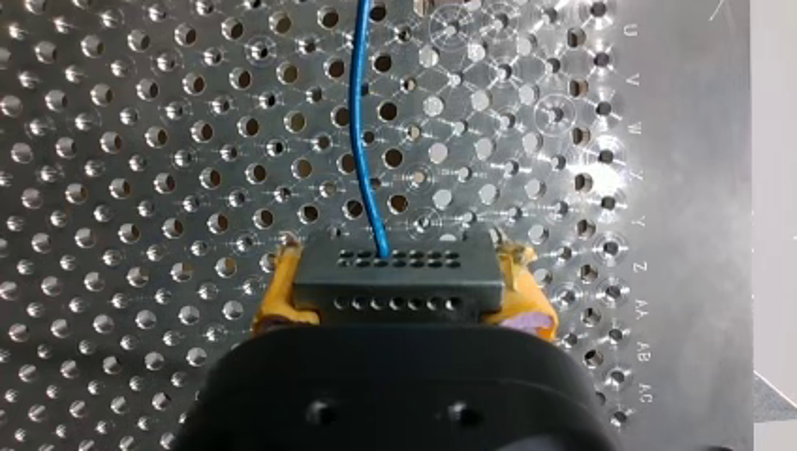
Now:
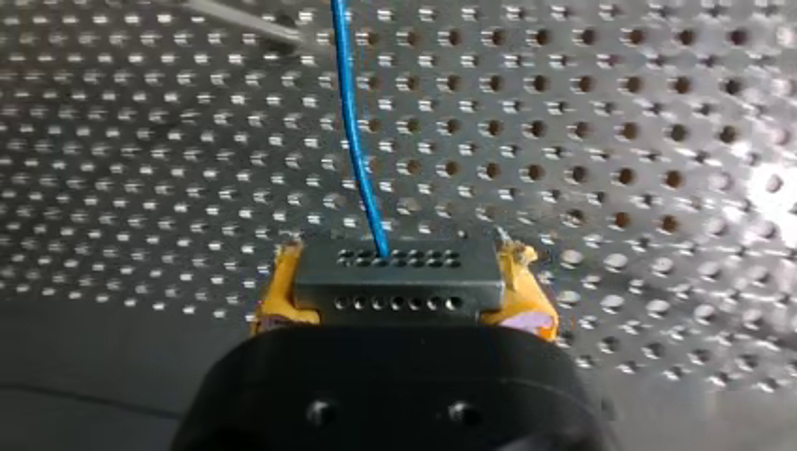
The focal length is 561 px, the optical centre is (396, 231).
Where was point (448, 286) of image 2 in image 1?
moved
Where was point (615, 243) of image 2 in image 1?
[192, 338]
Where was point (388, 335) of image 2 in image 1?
on the gripper
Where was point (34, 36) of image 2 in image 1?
out of view
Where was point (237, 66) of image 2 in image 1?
out of view
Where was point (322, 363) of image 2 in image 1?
on the gripper
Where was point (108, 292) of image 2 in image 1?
out of view
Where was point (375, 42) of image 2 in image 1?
out of view
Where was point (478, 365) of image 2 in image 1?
on the gripper
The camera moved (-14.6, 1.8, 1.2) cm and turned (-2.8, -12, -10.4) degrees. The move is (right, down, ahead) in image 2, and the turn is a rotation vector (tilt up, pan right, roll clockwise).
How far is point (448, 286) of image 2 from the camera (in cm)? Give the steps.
Match in image 1: it moved, so can't triangulate
Depth ≈ 11.2 cm
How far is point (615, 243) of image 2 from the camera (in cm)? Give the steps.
Match in image 1: (192, 338)
Lens distortion: small
With the camera's turn undone = (192, 338) rotated by (2.8, 12, 10.4) degrees = (305, 279)
Parallax in x = 305 − 615 = -310 px
Pixels from centre = 305 − 396 = -91 px
Depth = (focal length × move right − pixels from centre × move ahead) ÷ parallax = (561 × (-14.6) − (-91) × 1.2) ÷ (-310) = (-8190.6 − (-109.2)) ÷ (-310) = -8081.4 ÷ (-310) = 26.1 cm
